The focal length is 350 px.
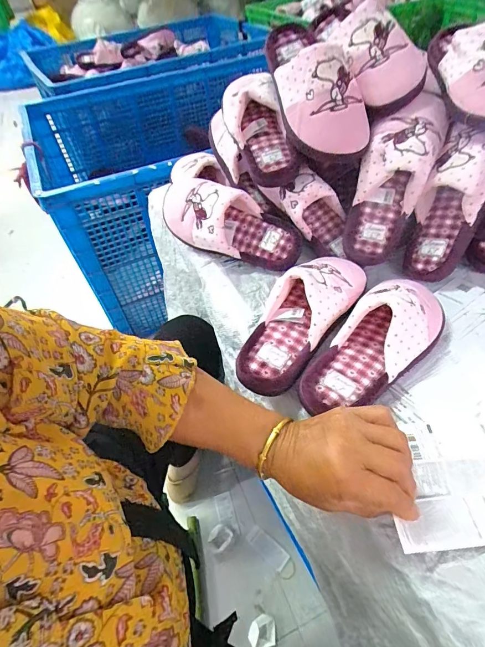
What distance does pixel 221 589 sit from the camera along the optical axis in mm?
707

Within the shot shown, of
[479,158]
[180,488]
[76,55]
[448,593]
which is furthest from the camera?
[76,55]

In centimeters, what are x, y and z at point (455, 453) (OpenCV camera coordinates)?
(20.9, 12.8, 34.3)

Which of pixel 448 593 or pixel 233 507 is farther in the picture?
pixel 233 507

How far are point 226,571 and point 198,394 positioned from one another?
1.965 feet

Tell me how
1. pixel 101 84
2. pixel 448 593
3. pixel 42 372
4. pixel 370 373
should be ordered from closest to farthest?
pixel 42 372
pixel 448 593
pixel 370 373
pixel 101 84

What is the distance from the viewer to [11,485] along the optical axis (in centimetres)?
19.1

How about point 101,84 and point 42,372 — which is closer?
point 42,372

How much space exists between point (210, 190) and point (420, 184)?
29.6 cm

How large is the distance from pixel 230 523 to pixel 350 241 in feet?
2.178

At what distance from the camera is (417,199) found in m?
0.485

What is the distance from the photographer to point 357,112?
0.475m

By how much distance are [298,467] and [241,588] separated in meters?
0.584

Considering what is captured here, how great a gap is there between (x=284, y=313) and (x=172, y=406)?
0.629ft

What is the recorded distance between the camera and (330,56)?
18.07 inches

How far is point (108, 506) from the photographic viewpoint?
248 mm

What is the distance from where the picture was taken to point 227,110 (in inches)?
23.40

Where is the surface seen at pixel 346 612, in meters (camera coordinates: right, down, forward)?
(0.150, 0.416, 0.504)

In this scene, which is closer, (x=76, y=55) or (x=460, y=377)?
(x=460, y=377)

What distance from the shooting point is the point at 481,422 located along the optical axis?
36.3cm

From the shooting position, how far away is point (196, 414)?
1.067ft

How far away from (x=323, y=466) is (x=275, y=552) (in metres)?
0.597

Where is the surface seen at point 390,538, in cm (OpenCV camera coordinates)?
(13.3, 19.3, 31.4)
